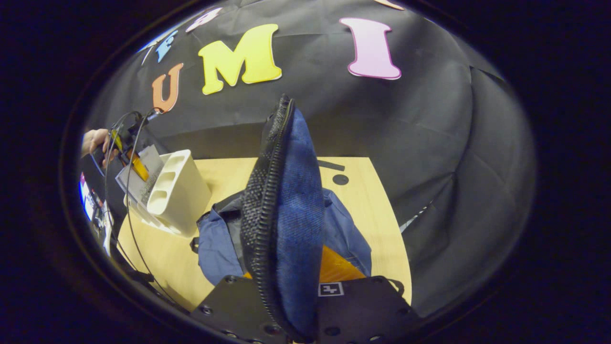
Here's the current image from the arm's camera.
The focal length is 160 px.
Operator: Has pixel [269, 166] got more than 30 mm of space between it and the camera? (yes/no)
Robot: yes
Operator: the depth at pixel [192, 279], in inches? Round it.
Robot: 11
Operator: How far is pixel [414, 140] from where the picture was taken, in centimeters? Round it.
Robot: 49
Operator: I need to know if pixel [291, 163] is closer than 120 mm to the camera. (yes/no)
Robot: yes
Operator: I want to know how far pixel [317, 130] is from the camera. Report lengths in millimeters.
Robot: 549
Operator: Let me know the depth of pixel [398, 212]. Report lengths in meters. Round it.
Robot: 0.78
